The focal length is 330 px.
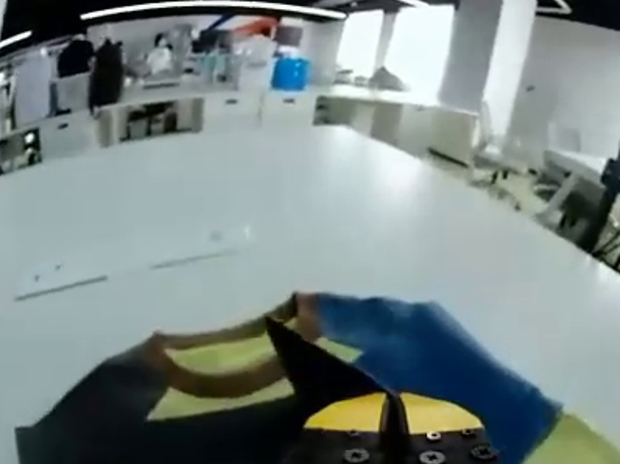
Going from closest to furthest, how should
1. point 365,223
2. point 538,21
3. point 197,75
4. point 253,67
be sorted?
1. point 365,223
2. point 253,67
3. point 538,21
4. point 197,75

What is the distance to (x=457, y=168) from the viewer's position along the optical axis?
312.9cm

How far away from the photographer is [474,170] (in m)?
2.98

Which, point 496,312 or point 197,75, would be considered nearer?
point 496,312

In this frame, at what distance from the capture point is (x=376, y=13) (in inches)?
191.40

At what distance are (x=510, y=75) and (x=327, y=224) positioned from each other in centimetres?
404.7

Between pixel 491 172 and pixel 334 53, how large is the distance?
3.96 meters

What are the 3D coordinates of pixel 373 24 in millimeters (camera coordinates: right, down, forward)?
(873, -3685, 4958)

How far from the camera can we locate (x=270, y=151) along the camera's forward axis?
686 mm

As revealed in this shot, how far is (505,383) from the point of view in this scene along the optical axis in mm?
181

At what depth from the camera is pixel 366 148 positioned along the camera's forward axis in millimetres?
768

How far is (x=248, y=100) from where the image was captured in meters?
2.06

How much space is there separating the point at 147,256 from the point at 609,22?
15.997 feet

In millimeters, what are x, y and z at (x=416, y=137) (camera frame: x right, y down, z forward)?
(935, -874, 2825)

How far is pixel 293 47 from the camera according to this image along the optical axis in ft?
15.04

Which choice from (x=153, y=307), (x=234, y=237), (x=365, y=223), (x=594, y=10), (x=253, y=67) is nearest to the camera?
(x=153, y=307)

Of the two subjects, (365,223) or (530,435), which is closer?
(530,435)

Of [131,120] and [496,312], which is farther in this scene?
[131,120]

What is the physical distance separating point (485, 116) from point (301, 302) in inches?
134.31

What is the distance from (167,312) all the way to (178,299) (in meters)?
0.02

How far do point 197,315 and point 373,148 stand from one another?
24.81 inches

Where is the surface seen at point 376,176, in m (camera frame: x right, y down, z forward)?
(0.116, -0.100, 0.583)

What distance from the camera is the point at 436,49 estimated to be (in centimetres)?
407.4
